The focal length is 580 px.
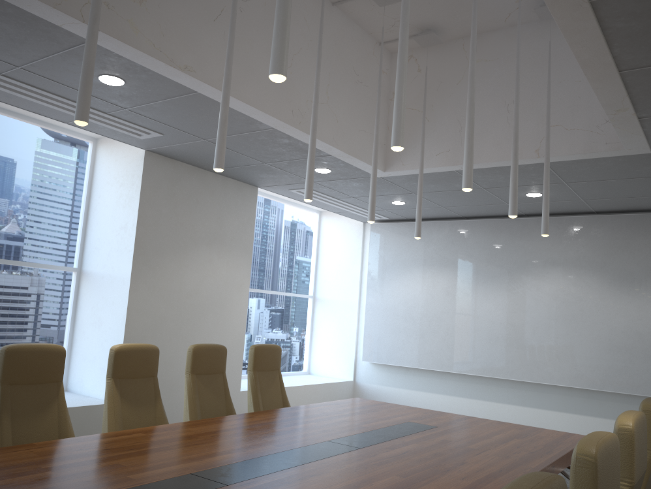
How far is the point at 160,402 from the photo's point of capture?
15.1ft

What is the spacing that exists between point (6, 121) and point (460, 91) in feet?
16.8

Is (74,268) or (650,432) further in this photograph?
(74,268)

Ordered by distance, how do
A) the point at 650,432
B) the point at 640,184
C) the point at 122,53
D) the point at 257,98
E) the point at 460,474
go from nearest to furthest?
the point at 650,432, the point at 460,474, the point at 122,53, the point at 257,98, the point at 640,184

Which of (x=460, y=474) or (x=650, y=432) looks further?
(x=460, y=474)

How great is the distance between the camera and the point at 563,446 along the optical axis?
170 inches

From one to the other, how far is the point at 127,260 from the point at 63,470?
4.10 metres

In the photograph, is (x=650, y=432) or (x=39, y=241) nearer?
(x=650, y=432)

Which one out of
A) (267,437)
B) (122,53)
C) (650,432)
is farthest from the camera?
(122,53)

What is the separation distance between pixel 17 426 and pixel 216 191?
4.49 meters

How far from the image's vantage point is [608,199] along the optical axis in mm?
7583

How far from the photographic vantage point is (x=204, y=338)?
7511 millimetres

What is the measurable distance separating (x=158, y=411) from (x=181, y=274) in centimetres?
285

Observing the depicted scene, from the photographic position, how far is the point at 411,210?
931 centimetres

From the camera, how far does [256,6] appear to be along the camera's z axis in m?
5.11

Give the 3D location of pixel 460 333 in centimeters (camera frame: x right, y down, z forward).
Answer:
(216, 142, 926)

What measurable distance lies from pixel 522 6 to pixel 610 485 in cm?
526

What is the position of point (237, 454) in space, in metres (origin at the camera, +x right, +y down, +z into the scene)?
(-0.51, 1.22, 3.37)

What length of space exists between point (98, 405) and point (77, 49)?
383 centimetres

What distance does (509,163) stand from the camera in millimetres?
6224

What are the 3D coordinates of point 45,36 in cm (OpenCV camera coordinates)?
(-194, -144, 401)

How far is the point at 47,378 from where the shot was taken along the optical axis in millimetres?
3907

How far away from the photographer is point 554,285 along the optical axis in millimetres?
8540
